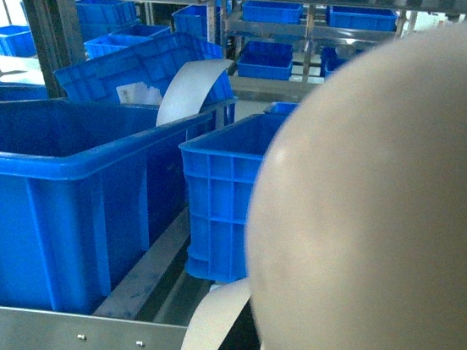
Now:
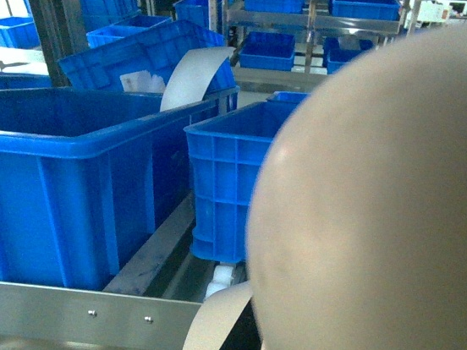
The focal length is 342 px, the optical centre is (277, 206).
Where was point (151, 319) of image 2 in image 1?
[142, 343]
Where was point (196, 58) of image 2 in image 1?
[193, 70]
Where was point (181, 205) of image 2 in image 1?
[176, 221]
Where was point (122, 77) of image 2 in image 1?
[118, 88]
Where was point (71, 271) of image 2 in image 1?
[60, 294]
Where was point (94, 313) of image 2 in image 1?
[83, 337]
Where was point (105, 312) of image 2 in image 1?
[95, 336]
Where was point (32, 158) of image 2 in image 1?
[20, 179]
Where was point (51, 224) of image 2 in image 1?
[39, 246]
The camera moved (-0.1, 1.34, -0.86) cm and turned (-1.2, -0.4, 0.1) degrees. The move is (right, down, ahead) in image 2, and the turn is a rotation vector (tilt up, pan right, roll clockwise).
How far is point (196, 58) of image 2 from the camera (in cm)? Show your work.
In image 1: (193, 70)
Lens distortion: small
Without the rotation = (193, 70) rotated by (1.2, 0.4, -0.1) degrees = (195, 62)
Parallax in y = 62 - 58 = 4 px, too small to triangulate
Depth by eye: about 72.8 cm
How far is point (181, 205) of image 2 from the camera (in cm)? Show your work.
In image 1: (176, 221)
Lens distortion: small
Without the rotation = (176, 221) rotated by (1.2, 0.4, -0.1) degrees = (179, 214)
Parallax in y = 214 - 205 = 9 px, too small to triangulate
Depth by eye: about 52.1 cm
